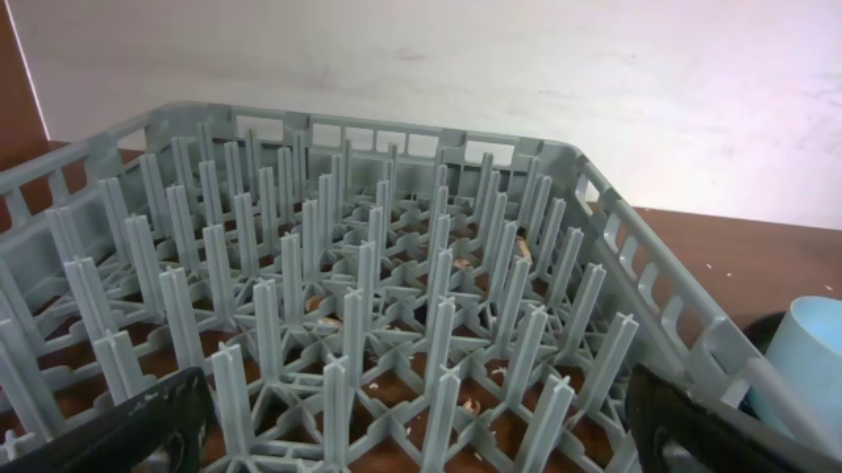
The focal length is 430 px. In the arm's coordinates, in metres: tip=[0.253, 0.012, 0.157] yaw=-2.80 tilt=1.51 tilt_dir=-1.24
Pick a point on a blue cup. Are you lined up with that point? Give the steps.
Blue cup: pixel (809, 355)
Going straight down, the gripper lands: below the picture
Gap right in the picture ≈ 0.254 m
Gap up in the picture ≈ 0.125 m
Picture right, in the arm's axes = (cos(yaw), sin(yaw)) = (cos(-2.80), sin(-2.80)) = (-0.942, -0.335)
Picture up, in the arm's axes = (-sin(yaw), cos(yaw)) = (0.335, -0.942)
Move = gap right × picture right + gap up × picture up = 0.254 × (-0.942, -0.335) + 0.125 × (0.335, -0.942) = (-0.197, -0.203) m
New position = tip + move = (0.253, 0.012) + (-0.197, -0.203) = (0.056, -0.191) m
Length of the move = √((-0.197)² + (-0.203)²) = 0.283 m
Lined up (within 0.02 m)? 0.283 ≥ 0.02, so no
